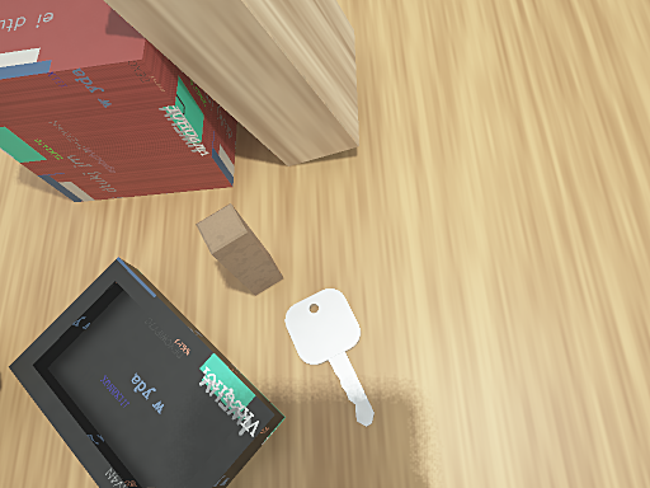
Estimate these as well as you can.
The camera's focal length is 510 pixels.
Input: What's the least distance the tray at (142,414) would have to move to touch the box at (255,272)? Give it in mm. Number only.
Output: 26
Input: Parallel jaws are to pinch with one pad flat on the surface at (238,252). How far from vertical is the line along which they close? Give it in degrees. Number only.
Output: 90
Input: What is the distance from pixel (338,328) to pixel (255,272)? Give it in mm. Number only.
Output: 39
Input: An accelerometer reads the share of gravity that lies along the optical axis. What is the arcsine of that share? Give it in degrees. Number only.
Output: 66
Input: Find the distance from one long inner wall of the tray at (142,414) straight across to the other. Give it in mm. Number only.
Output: 45
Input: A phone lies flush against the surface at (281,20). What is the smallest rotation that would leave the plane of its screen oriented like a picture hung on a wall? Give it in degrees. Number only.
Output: 17
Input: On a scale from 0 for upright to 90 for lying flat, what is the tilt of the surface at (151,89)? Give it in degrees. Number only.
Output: 0
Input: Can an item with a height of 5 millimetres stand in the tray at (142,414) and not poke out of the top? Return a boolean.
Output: True
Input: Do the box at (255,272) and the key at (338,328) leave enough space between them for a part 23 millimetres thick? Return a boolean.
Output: False
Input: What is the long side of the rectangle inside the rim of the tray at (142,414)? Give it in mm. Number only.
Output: 80
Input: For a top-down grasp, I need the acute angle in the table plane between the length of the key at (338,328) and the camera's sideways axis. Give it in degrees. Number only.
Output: 65
